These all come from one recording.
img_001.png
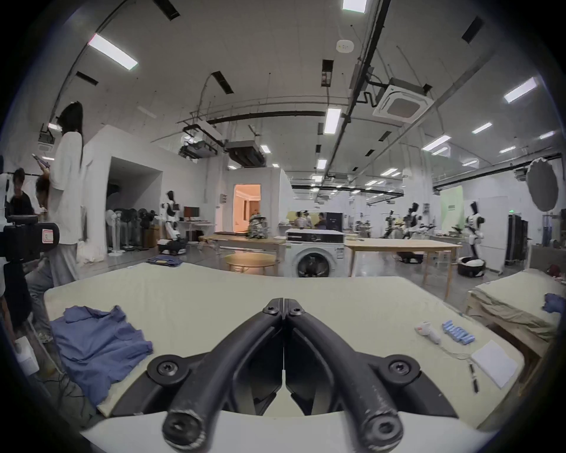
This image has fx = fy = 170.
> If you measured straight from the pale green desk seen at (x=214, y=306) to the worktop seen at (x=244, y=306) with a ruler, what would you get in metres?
0.14
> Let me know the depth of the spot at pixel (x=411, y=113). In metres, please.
2.28
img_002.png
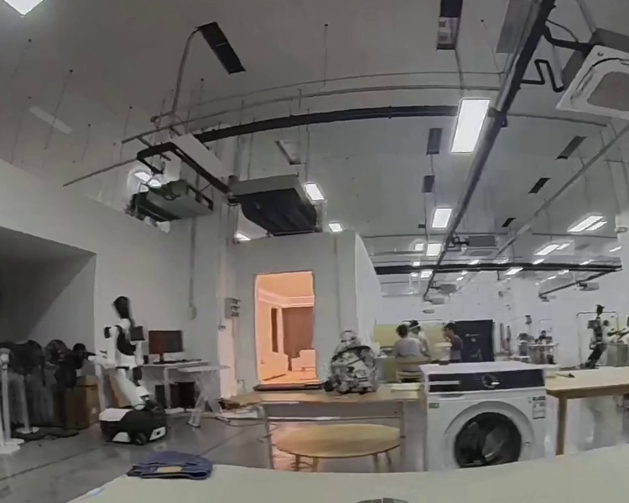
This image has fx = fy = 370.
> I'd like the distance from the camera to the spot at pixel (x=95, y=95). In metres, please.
5.86
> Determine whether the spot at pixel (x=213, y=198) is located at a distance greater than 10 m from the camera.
Nope
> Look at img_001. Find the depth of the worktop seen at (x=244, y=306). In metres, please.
0.71
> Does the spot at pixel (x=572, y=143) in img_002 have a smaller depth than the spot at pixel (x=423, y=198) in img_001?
Nope
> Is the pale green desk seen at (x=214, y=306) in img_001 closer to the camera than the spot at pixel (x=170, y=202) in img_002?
Yep
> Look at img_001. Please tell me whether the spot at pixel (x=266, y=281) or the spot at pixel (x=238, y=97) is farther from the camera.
spot at pixel (x=238, y=97)
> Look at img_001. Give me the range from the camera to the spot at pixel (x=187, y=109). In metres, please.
5.04
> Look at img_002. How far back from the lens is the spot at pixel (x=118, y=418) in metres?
3.29
